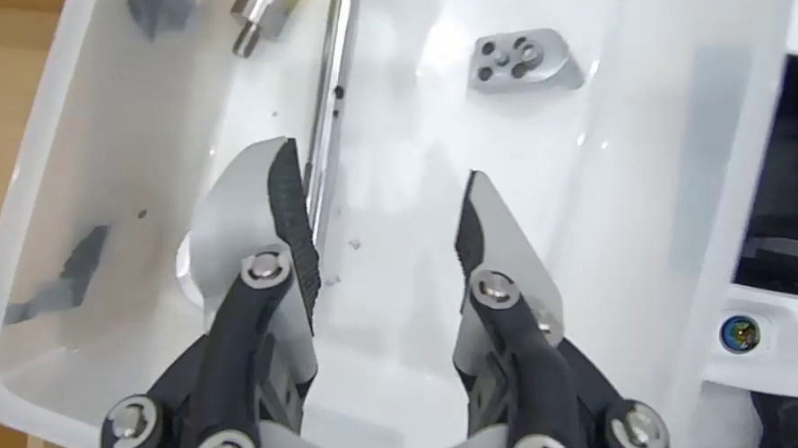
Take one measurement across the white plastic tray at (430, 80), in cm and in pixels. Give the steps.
Physical size ≈ 20.3 cm
Opposite edges: (42, 77), (777, 83)
Apparent size = √((777 − 42)² + (83 − 77)²) = 735 px
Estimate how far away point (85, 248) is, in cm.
14.2
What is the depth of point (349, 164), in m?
0.202
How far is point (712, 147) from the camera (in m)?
0.124
